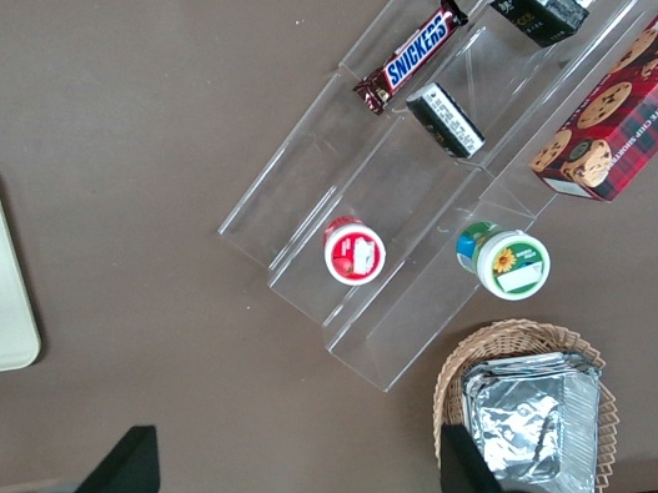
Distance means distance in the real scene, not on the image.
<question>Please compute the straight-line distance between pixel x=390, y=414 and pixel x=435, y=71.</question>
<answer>I get 0.433 m.</answer>
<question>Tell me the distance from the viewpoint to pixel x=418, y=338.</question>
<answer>Roughly 0.531 m from the viewpoint.</answer>
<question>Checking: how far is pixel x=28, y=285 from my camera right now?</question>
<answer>Estimated at 0.599 m.</answer>
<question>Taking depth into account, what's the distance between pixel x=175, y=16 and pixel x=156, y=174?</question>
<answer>Just about 0.171 m.</answer>
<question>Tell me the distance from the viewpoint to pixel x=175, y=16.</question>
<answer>Looks like 0.547 m.</answer>
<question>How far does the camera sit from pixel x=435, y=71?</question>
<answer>0.556 m from the camera.</answer>
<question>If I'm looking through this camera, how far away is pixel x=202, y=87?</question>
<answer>Maybe 0.563 m.</answer>
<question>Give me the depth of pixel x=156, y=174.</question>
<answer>I'd say 0.580 m.</answer>
